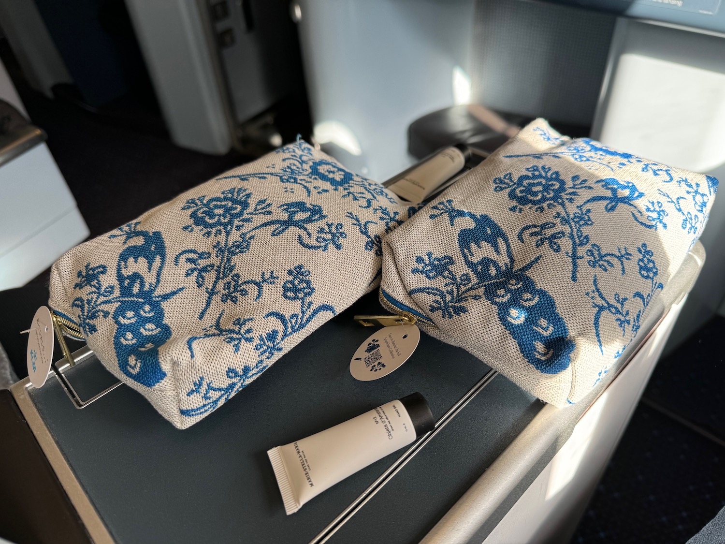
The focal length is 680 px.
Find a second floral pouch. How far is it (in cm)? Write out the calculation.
Pixel: (545, 256)
Endpoints: (394, 311), (716, 189)
Size in the image = √((716 − 394)² + (311 − 189)²) = 344 px
Real size ≈ 18.6 cm
Depth = focal length × real size / size in the image = 680 × 18.6 / 344 = 36.8 cm
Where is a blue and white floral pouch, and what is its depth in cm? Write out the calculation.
Pixel: (227, 278)
Endpoints: (91, 347), (392, 194)
Size in the image = √((392 − 91)² + (347 − 194)²) = 338 px
Real size ≈ 18.1 cm
Depth = focal length × real size / size in the image = 680 × 18.1 / 338 = 36.4 cm
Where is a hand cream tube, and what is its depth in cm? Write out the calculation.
Pixel: (346, 448)
Endpoints: (277, 483), (429, 407)
Size in the image = √((429 − 277)² + (483 − 407)²) = 170 px
Real size ≈ 8.4 cm
Depth = focal length × real size / size in the image = 680 × 8.4 / 170 = 33.6 cm
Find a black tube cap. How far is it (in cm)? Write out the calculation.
Pixel: (419, 413)
Endpoints: (410, 394), (427, 432)
Size in the image = √((427 − 410)² + (432 − 394)²) = 42 px
Real size ≈ 2.1 cm
Depth = focal length × real size / size in the image = 680 × 2.1 / 42 = 34.0 cm
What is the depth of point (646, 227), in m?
0.38
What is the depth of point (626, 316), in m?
0.35
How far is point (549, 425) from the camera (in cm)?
35.6
